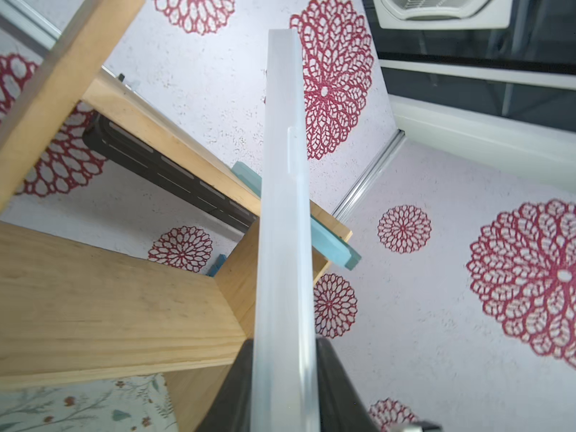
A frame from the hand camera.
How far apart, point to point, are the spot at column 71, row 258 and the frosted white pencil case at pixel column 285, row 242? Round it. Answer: It comes to 35 centimetres.
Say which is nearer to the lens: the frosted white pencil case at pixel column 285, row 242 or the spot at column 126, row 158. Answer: The closer one is the frosted white pencil case at pixel column 285, row 242.
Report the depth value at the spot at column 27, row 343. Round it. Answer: Depth: 21 centimetres.
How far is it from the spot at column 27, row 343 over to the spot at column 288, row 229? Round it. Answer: About 27 centimetres apart.
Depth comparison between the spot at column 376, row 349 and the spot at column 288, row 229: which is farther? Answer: Farther: the spot at column 376, row 349
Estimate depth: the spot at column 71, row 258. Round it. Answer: It's 30 centimetres away.
